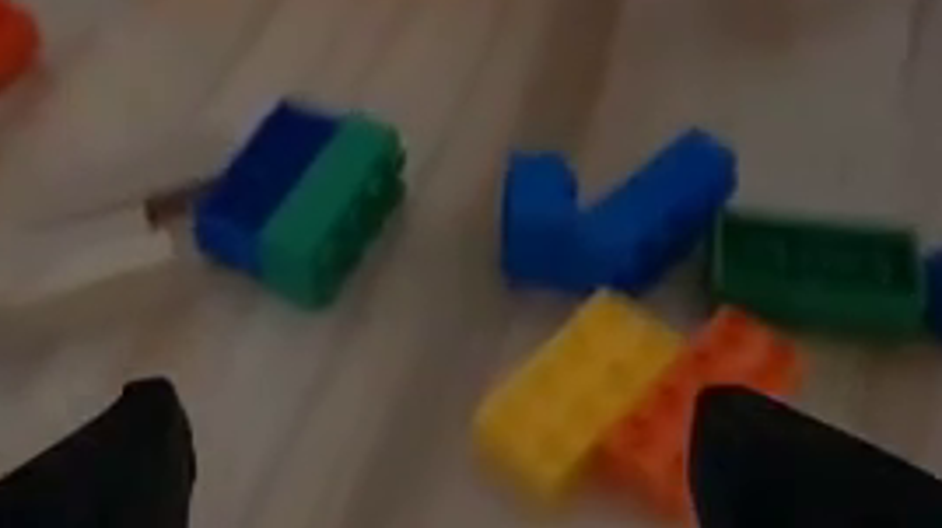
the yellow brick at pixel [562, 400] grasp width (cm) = 3
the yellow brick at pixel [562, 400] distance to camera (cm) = 34
